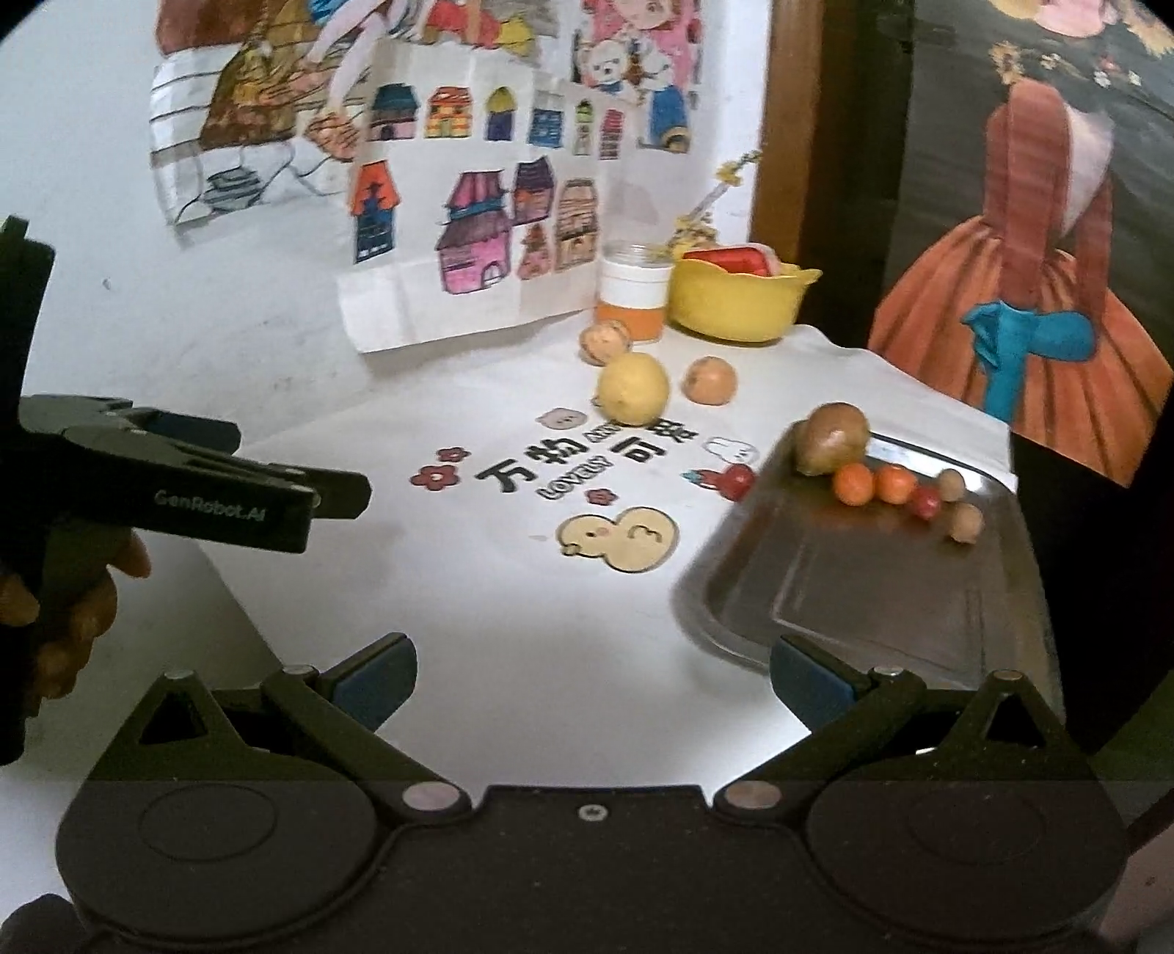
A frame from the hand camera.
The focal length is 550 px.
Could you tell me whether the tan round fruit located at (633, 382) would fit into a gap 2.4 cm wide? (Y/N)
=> N.
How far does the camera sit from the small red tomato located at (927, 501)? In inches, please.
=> Roughly 13.0 in from the viewpoint.
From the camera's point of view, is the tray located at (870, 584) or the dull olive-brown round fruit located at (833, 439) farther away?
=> The dull olive-brown round fruit, it's more distant.
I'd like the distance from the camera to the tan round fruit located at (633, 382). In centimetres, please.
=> Maybe 39.8 cm.
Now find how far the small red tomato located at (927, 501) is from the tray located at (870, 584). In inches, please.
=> My estimate is 3.9 in.
